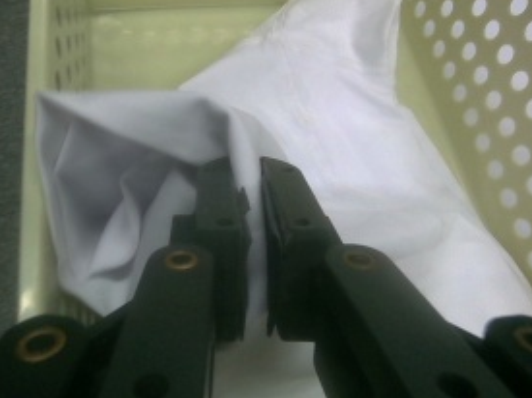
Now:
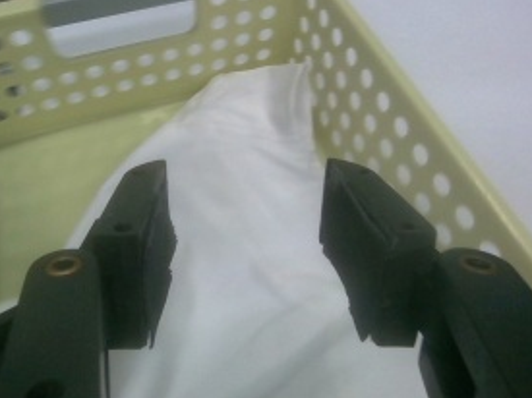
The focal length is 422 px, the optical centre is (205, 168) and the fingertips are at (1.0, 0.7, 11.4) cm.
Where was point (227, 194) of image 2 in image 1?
[308, 121]
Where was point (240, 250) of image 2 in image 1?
[322, 179]
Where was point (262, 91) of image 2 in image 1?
[349, 19]
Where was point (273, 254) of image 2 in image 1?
[357, 188]
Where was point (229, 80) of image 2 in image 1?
[316, 1]
